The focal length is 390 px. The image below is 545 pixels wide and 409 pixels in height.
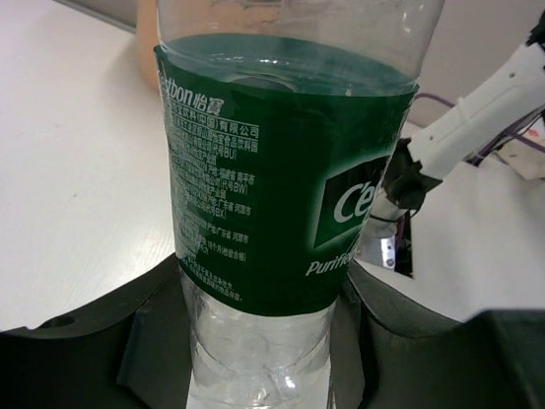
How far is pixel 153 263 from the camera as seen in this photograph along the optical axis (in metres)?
0.52

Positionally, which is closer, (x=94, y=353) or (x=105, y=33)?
(x=94, y=353)

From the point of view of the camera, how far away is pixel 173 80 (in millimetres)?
76

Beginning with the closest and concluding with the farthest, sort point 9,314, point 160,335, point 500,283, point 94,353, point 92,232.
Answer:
point 94,353
point 160,335
point 9,314
point 92,232
point 500,283

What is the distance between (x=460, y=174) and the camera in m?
0.85

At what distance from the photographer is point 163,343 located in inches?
3.75

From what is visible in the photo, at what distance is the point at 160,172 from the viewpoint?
0.60m

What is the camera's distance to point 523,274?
2.438 ft

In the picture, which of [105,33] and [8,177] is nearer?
[8,177]

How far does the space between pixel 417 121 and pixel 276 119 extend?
2.960 ft

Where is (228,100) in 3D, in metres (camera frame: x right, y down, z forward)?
(-0.008, -0.019, 0.069)

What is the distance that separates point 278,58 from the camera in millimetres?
76

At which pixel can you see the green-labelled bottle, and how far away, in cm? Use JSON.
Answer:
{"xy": [274, 183], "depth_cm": 7.8}

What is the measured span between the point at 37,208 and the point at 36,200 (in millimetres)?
12

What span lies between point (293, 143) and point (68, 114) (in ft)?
2.06

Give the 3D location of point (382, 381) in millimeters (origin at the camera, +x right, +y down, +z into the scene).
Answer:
(18, 28, 62)

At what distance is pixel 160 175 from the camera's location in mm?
593

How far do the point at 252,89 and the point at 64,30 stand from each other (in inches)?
30.86
